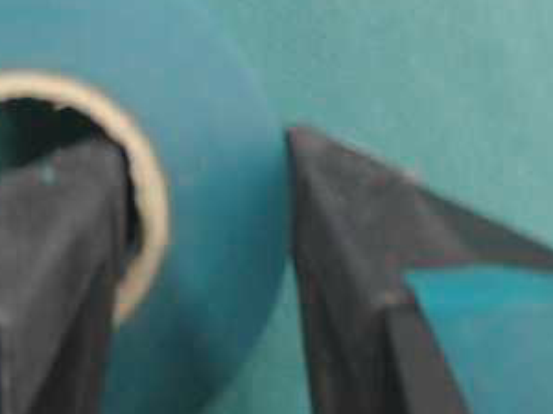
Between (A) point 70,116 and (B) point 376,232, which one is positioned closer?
(B) point 376,232

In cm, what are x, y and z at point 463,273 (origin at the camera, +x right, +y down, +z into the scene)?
(1.5, 0.5, 9.5)

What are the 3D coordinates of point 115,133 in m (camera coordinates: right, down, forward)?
(-0.020, -0.009, 0.143)

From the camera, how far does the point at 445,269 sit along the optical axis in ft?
0.322

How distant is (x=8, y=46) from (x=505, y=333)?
3.21 inches

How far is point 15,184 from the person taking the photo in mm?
124

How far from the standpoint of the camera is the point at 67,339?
12.1 cm

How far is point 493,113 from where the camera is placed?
0.574 ft

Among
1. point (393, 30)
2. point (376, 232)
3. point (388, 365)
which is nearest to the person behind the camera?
point (388, 365)

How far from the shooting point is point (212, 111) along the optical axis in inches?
5.77

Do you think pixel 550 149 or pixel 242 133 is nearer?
pixel 242 133

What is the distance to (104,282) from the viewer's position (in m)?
0.137

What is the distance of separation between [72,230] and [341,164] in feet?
0.121

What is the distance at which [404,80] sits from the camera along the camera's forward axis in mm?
172

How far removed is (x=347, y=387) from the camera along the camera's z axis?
0.366 feet

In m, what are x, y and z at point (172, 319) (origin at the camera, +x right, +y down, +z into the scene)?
(-0.013, 0.014, 0.147)

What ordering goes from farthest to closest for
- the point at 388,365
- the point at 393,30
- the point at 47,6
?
the point at 393,30 > the point at 47,6 > the point at 388,365

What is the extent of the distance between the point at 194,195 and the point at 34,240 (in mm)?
41

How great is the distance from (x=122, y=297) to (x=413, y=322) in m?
0.065

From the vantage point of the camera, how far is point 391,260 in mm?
103

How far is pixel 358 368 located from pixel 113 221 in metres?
0.046

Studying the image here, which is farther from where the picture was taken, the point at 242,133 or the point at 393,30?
the point at 393,30
